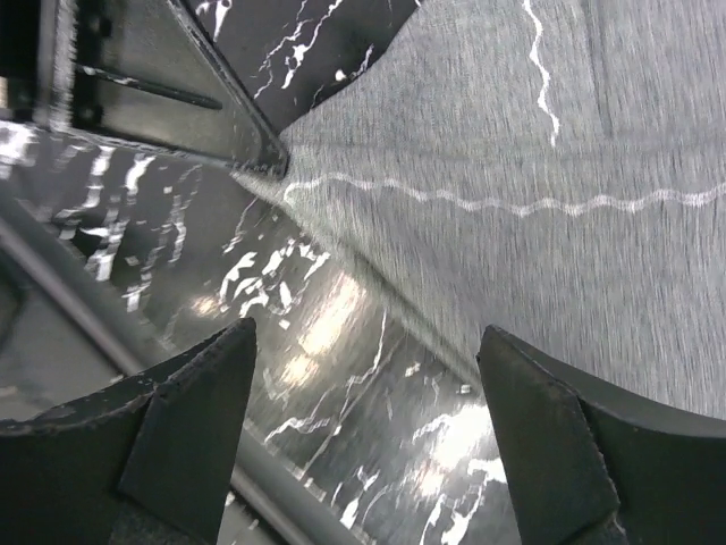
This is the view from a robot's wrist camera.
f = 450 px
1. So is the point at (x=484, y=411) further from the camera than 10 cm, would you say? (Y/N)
Y.
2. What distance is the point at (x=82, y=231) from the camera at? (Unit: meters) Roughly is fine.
0.31
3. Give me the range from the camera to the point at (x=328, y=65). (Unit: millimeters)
246
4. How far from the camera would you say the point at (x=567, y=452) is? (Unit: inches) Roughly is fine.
3
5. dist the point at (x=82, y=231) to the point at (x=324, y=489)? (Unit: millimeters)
244
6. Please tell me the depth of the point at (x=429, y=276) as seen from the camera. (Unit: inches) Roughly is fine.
7
